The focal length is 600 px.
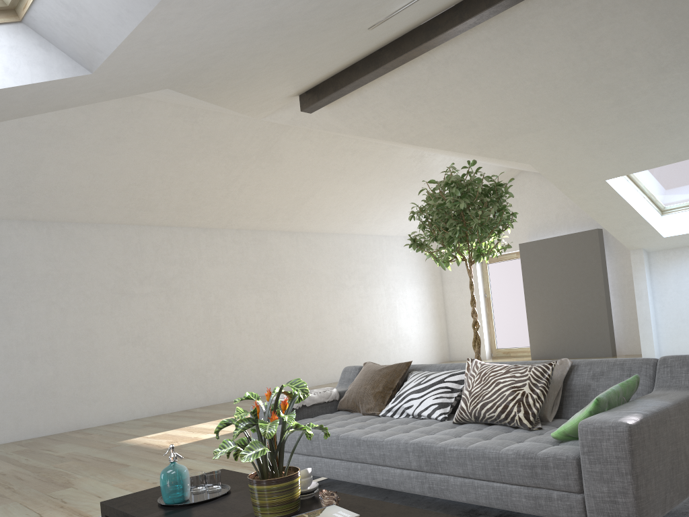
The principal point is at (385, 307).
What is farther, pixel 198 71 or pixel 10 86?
pixel 198 71

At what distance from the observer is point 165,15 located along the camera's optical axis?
2810 mm

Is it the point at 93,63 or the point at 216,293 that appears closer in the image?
the point at 93,63

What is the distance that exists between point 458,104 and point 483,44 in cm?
96

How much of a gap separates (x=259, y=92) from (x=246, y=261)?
4552 millimetres

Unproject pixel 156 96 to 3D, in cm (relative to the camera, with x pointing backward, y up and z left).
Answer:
(-571, 202, 219)

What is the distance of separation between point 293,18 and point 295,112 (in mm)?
3650

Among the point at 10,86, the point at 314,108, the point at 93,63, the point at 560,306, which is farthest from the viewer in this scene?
the point at 560,306

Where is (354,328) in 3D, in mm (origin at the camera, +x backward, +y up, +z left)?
(-11423, -397, 591)

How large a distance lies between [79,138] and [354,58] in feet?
10.8

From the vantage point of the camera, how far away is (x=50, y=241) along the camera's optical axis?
25.8 ft

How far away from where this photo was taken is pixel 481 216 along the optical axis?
380 cm

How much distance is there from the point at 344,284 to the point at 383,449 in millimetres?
8458

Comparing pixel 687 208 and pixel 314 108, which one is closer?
pixel 314 108

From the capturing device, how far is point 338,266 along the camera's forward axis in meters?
11.3

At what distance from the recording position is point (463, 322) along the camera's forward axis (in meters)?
13.0

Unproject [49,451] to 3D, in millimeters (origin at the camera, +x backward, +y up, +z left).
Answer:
(-6320, -1516, 3560)

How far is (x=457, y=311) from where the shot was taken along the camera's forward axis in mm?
13093

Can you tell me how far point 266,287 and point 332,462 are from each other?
7.11 meters

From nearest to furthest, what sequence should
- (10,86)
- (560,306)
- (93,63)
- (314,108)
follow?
(10,86), (93,63), (314,108), (560,306)

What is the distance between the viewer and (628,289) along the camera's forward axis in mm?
10384

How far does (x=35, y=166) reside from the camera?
6855 millimetres

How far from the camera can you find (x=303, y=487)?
2.35m
